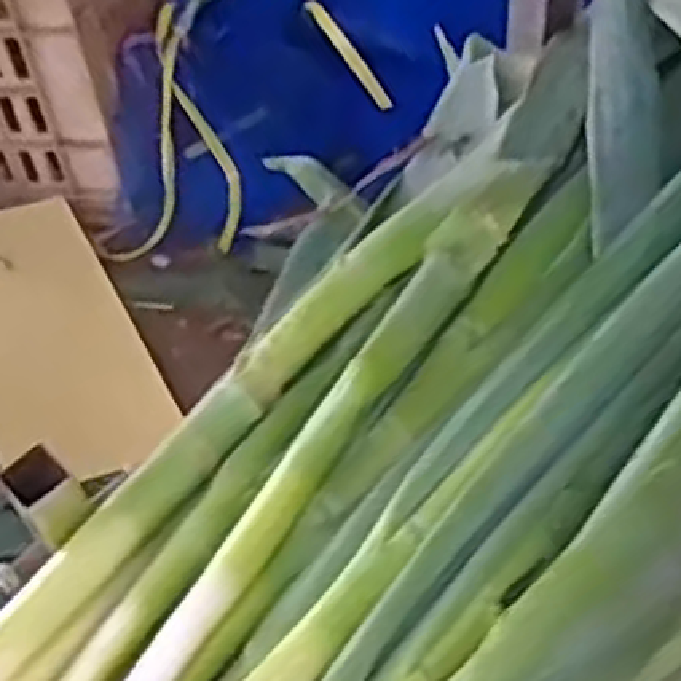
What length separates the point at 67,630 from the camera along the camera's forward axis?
494mm

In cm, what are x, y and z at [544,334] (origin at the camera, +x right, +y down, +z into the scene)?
(8.6, -0.2, 47.3)

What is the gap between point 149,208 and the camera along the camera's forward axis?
113.0 centimetres

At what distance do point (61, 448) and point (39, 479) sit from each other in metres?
0.481

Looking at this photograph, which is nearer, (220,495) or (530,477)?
(530,477)

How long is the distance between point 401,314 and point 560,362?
74mm

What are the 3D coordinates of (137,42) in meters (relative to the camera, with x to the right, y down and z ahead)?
(-0.191, -0.280, 1.088)

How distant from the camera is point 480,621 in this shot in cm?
43.8

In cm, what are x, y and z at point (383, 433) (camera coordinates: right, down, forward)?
(2.0, 4.2, 50.7)

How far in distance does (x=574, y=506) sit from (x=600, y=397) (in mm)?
45

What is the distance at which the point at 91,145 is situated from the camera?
107.8cm

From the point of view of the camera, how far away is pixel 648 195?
50.7 centimetres

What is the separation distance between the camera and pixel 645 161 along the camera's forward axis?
0.516 metres

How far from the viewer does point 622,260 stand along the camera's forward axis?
1.562 feet

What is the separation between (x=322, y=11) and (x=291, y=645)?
773 mm

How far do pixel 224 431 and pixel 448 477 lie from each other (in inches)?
4.37

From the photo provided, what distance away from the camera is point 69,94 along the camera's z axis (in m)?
1.042

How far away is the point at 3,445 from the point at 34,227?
9.51 inches

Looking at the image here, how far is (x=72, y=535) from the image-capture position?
50.0 cm
